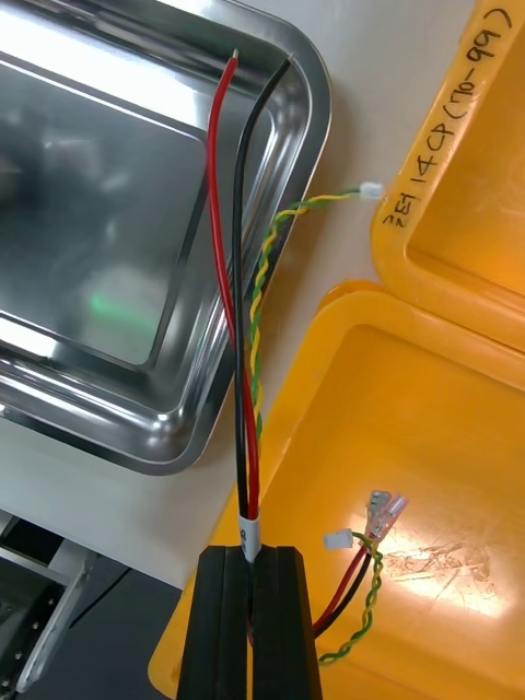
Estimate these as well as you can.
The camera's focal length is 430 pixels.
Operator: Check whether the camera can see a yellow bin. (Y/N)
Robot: Y
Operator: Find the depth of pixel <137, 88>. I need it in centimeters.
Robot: It's 22.8 cm away.
